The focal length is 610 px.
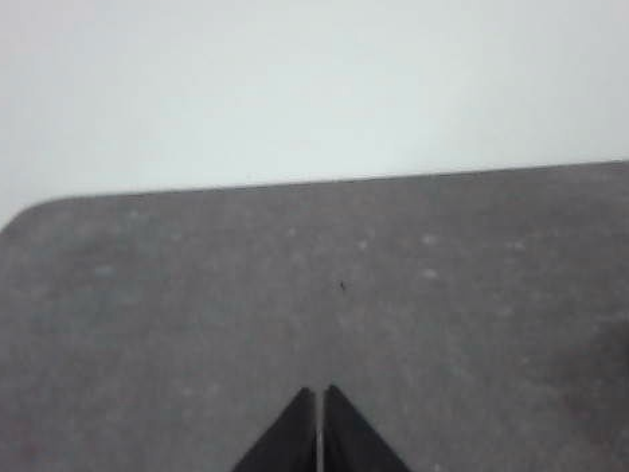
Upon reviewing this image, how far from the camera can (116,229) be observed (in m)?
0.639

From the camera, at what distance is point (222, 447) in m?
0.335

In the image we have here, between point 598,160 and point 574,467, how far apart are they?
565 millimetres

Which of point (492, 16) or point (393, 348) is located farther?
point (492, 16)

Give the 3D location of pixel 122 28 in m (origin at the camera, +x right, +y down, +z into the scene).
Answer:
(-0.204, -0.220, 0.665)

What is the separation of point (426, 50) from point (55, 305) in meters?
0.478

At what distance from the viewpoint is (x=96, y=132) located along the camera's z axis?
704mm

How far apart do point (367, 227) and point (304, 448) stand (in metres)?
0.522

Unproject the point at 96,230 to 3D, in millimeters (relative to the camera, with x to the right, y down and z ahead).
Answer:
(-226, -5, 637)

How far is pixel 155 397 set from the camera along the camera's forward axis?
0.378 meters

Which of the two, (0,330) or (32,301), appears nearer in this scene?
(0,330)

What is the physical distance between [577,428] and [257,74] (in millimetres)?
507

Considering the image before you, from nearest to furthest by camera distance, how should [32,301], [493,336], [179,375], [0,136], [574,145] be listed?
[179,375] < [493,336] < [32,301] < [0,136] < [574,145]

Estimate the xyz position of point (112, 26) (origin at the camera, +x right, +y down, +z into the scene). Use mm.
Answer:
(-215, -222, 663)

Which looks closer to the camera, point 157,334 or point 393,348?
point 393,348

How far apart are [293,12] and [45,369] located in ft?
1.484

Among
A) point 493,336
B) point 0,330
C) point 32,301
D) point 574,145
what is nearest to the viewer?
point 493,336

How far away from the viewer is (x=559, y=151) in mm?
771

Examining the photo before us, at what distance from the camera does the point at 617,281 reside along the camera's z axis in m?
0.494

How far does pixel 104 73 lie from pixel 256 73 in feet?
0.541

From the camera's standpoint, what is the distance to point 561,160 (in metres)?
0.777

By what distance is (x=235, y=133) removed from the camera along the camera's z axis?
2.364 ft

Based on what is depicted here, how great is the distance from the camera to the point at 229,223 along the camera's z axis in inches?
25.14
